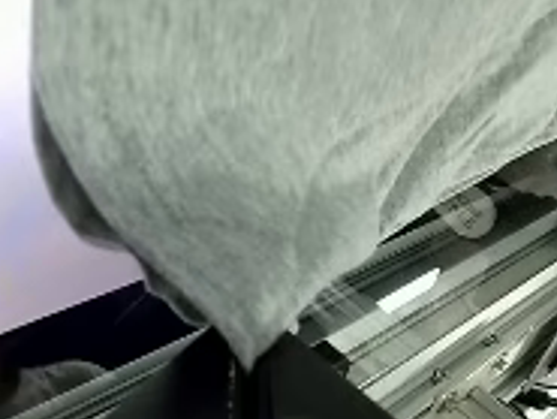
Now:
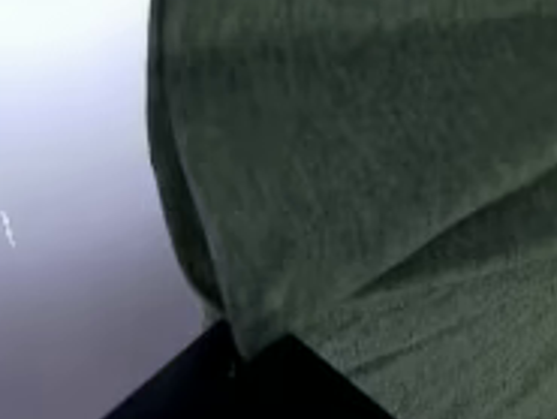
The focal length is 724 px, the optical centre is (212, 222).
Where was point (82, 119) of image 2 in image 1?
out of view
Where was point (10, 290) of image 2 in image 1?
out of view
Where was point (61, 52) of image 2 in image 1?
out of view
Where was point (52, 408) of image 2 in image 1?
out of view
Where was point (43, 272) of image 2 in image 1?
out of view
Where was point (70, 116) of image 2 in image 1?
out of view
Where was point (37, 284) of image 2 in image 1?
out of view
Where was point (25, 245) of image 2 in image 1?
out of view
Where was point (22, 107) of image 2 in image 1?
out of view
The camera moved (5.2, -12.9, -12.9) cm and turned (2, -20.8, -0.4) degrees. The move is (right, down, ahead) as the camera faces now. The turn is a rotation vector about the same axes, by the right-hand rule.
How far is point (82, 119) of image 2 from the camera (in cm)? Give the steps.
In image 1: out of view, so can't triangulate
Estimated depth ~ 20.8 cm
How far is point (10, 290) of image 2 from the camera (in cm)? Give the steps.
In image 1: out of view, so can't triangulate
Estimated depth ~ 22.6 cm
